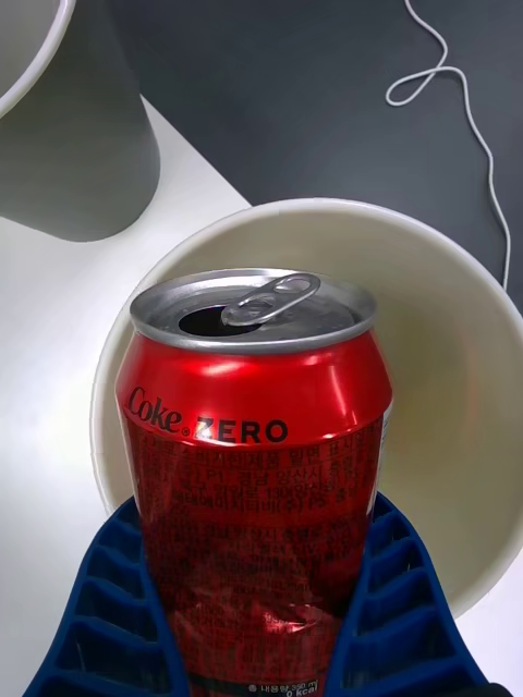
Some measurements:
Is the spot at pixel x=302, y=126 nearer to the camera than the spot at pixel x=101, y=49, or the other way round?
the spot at pixel x=101, y=49
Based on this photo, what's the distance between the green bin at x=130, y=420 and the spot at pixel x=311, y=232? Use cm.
not in view
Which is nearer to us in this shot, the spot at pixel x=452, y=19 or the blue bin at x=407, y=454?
blue bin not visible
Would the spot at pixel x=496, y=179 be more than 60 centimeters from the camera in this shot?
no
